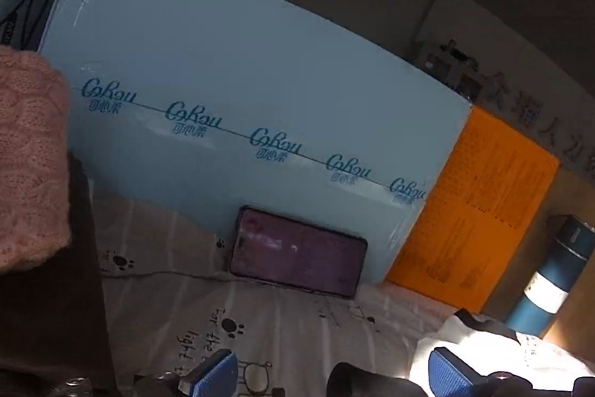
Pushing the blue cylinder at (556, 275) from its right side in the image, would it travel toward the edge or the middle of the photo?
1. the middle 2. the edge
1
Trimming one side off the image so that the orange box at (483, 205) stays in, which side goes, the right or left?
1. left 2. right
1
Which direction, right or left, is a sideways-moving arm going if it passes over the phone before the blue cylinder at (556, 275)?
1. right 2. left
1
